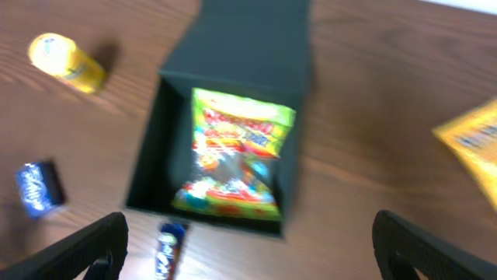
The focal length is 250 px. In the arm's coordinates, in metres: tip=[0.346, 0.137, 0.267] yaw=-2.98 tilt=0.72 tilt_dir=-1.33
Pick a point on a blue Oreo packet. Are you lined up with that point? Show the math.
Blue Oreo packet: at (40, 191)
Spot straight below the gripper: (258, 219)
Gap right in the picture ≈ -0.319 m
Gap up in the picture ≈ 0.034 m
Picture right, in the arm's axes = (cos(yaw), sin(yaw)) = (cos(-2.98), sin(-2.98)) = (-0.987, -0.161)
Picture up, in the arm's axes = (-sin(yaw), cos(yaw)) = (0.161, -0.987)
Move = gap right × picture right + gap up × picture up = -0.319 × (-0.987, -0.161) + 0.034 × (0.161, -0.987) = (0.320, 0.018) m
New position = tip + move = (0.346, 0.137) + (0.320, 0.018) = (0.666, 0.155) m
Length of the move = √(0.320² + 0.018²) = 0.321 m
Lined up (within 0.02 m)? 0.321 ≥ 0.02, so no
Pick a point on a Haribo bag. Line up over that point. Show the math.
Haribo bag: at (242, 125)
Spot straight below the gripper: (258, 219)
Gap right in the picture ≈ -0.022 m
Gap up in the picture ≈ 0.127 m
Picture right, in the arm's axes = (cos(yaw), sin(yaw)) = (cos(-2.98), sin(-2.98)) = (-0.987, -0.161)
Picture up, in the arm's axes = (-sin(yaw), cos(yaw)) = (0.161, -0.987)
Move = gap right × picture right + gap up × picture up = -0.022 × (-0.987, -0.161) + 0.127 × (0.161, -0.987) = (0.042, -0.122) m
New position = tip + move = (0.346, 0.137) + (0.042, -0.122) = (0.388, 0.015) m
Length of the move = √(0.042² + (-0.122)²) = 0.129 m
Already lined up (within 0.02 m)? 0.129 ≥ 0.02, so no
